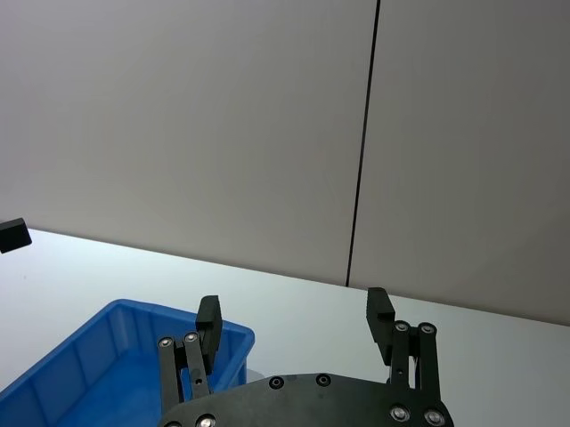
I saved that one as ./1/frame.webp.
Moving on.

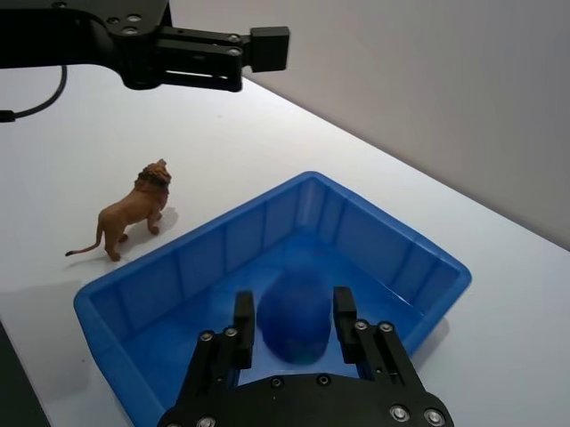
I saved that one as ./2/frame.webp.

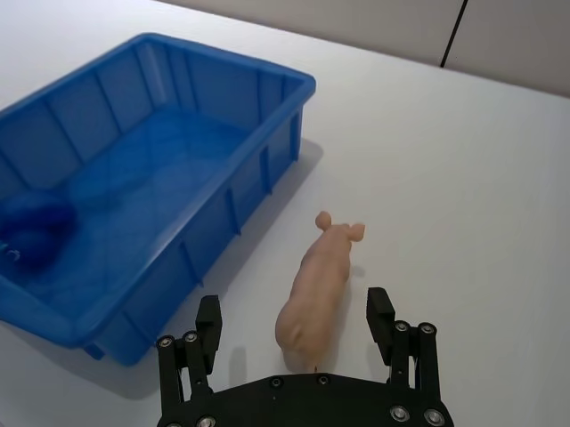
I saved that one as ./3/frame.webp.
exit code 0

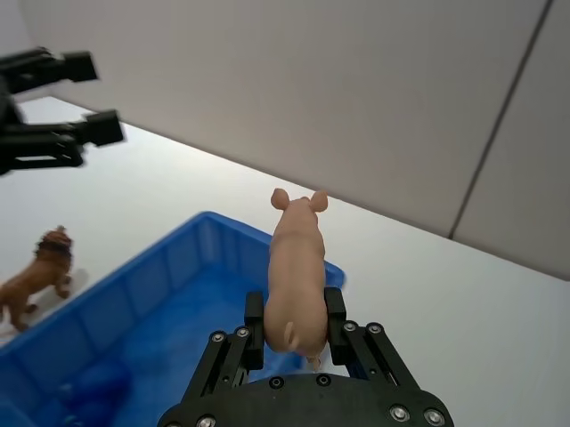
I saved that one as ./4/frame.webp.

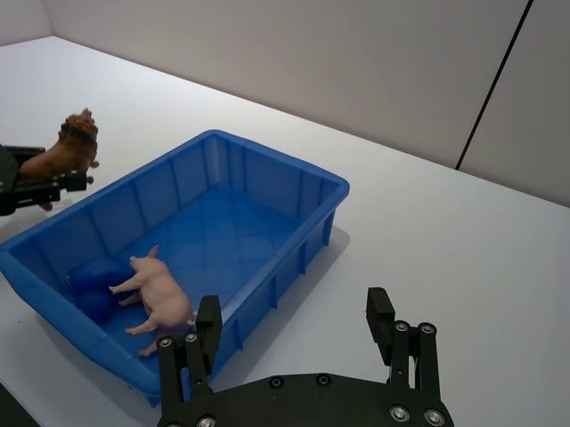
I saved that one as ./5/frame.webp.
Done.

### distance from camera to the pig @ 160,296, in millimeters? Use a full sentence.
The pig @ 160,296 appears at a camera distance of 273 mm.

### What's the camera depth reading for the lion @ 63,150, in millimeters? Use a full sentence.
From where the picture was taken, the lion @ 63,150 is about 337 mm away.

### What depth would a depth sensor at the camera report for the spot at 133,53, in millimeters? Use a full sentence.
The camera depth at the spot at 133,53 is 741 mm.

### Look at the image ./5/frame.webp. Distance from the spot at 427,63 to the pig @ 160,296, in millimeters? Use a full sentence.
In the real scene, the pig @ 160,296 and the spot at 427,63 are separated by 421 mm, point to point.

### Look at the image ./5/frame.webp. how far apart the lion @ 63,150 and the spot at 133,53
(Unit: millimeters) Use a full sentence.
The segment joining the lion @ 63,150 and the spot at 133,53 has a length of 503 mm.

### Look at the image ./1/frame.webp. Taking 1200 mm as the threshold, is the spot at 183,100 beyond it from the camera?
No.

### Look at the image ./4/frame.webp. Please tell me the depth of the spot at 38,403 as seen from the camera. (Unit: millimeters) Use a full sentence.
Measured from the camera, the spot at 38,403 is 278 mm away.

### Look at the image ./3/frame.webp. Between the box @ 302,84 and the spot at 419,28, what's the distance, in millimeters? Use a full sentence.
The segment joining the box @ 302,84 and the spot at 419,28 has a length of 248 mm.

